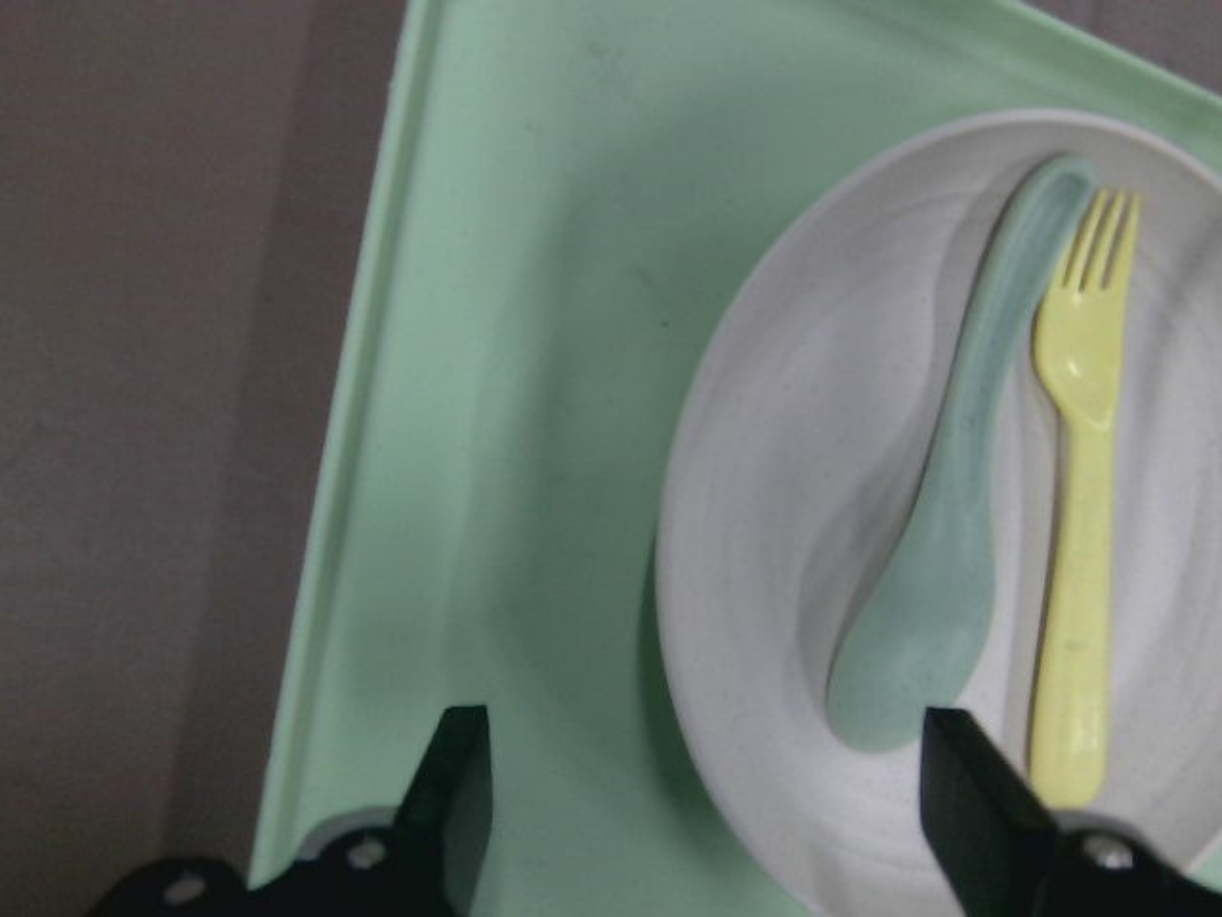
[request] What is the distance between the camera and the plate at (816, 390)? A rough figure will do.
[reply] approximately 23 centimetres
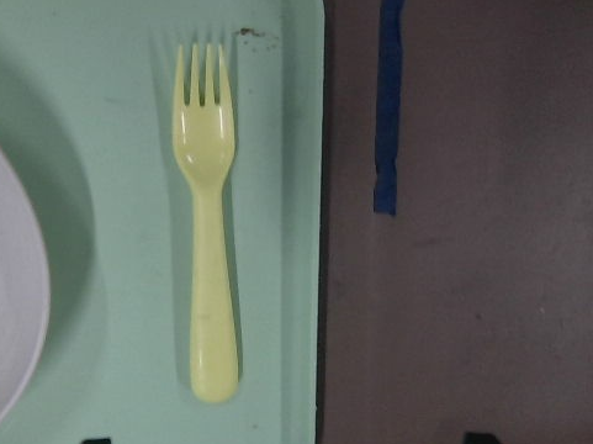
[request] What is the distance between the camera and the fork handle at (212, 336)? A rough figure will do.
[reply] approximately 26 centimetres
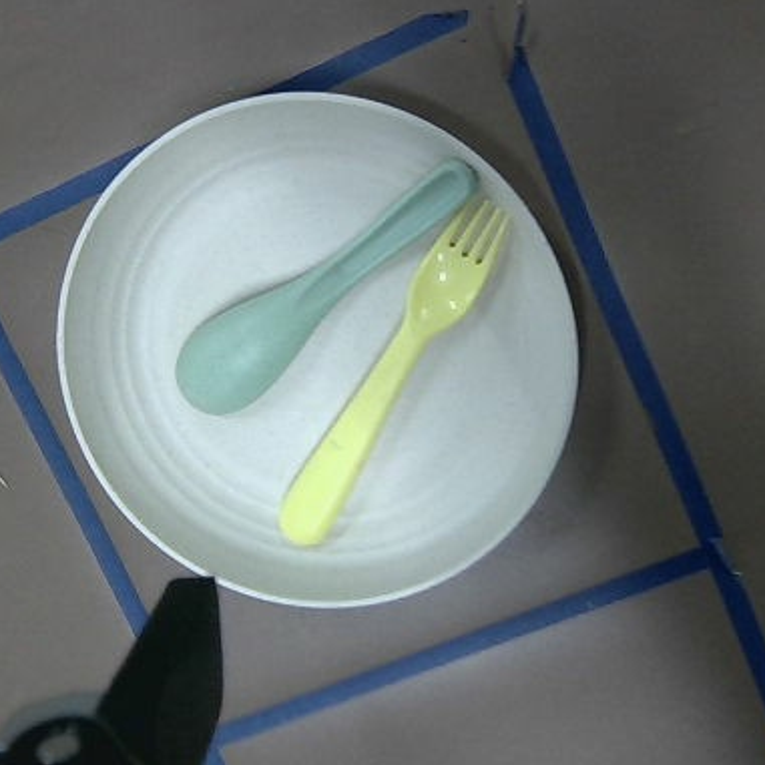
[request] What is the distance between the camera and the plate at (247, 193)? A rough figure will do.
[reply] approximately 36 centimetres
